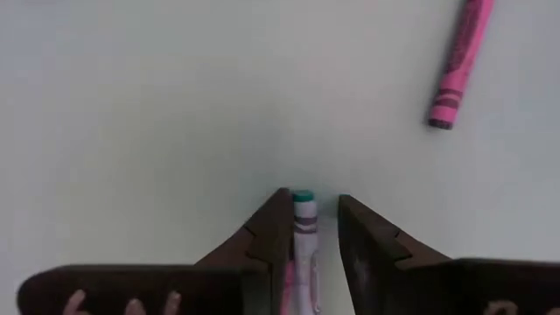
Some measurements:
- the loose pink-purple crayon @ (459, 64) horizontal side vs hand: Right.
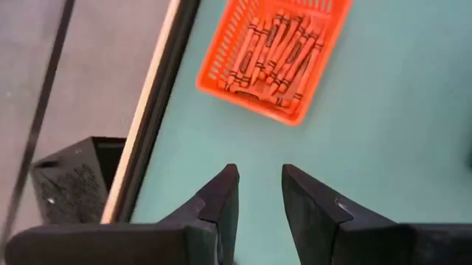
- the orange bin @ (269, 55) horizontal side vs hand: Right.
